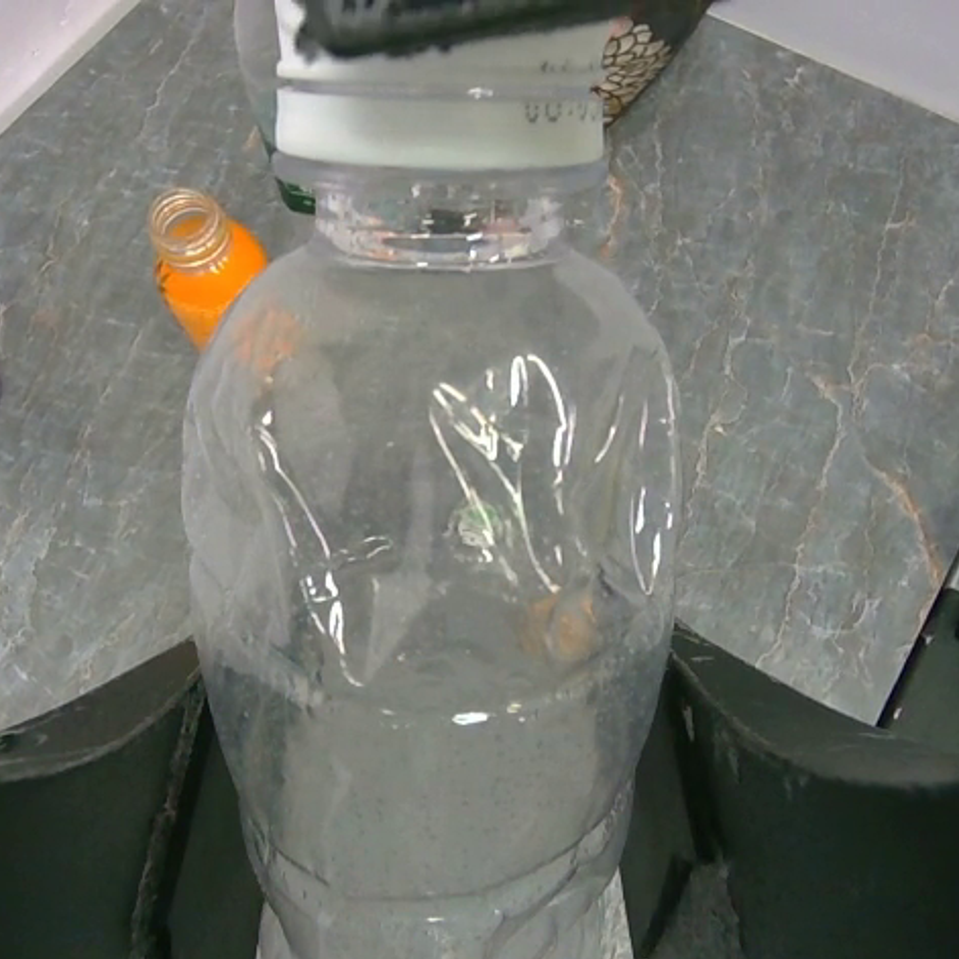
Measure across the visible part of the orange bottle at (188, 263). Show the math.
Actual size ≈ 5.5 cm
Endpoints: (164, 292), (228, 218)
Size in the image = √((228 - 164)² + (292 - 218)²) = 98 px
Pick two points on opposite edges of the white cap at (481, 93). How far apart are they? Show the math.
Actual size ≈ 2.7 cm
Endpoints: (280, 79), (599, 102)
Size in the image = √((599 - 280)² + (102 - 79)²) = 320 px
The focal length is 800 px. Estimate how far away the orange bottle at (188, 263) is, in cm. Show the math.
Distance from the camera = focal length × actual size / size in the image = 800 × 5.5 / 98 = 44.9 cm
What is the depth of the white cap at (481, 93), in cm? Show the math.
Distance from the camera = focal length × actual size / size in the image = 800 × 2.7 / 320 = 6.8 cm
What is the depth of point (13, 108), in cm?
59.4
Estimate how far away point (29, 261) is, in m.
0.543
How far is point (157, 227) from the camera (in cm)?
41.7
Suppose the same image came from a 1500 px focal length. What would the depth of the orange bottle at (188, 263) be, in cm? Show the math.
Distance from the camera = focal length × actual size / size in the image = 1500 × 5.5 / 98 = 84.2 cm
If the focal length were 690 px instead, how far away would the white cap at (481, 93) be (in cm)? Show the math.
Distance from the camera = focal length × actual size / size in the image = 690 × 2.7 / 320 = 5.8 cm
